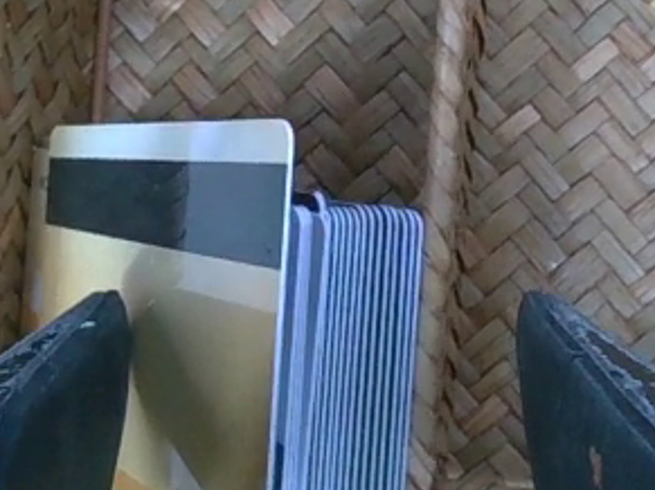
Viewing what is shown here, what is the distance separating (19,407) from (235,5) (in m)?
0.131

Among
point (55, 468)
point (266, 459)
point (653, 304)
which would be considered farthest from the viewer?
point (653, 304)

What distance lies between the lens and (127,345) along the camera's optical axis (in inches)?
5.67

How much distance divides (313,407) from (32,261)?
0.217 feet

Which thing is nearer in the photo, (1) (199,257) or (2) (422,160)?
(1) (199,257)

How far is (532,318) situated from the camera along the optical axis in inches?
5.47

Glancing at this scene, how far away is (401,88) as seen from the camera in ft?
0.675

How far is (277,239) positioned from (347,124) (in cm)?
7.5

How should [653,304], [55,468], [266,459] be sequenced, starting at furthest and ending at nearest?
[653,304] → [266,459] → [55,468]

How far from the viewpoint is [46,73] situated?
0.190 m

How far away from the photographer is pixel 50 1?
0.189 metres

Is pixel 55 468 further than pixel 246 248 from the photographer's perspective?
No

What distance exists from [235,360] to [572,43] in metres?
0.106

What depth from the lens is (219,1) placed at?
210mm

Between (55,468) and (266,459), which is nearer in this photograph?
(55,468)

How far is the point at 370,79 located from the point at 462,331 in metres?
0.057

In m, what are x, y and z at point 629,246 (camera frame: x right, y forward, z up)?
(0.063, 0.203, 0.000)

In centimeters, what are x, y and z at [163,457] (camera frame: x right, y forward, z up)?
(-2.5, 15.0, -3.2)

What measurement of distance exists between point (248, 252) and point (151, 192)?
2.5 centimetres

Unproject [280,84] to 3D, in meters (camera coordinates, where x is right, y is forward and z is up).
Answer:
(-0.010, 0.209, 0.035)

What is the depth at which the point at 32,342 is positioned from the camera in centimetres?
12.0

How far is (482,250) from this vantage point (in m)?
0.206

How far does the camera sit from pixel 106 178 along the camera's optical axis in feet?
0.542
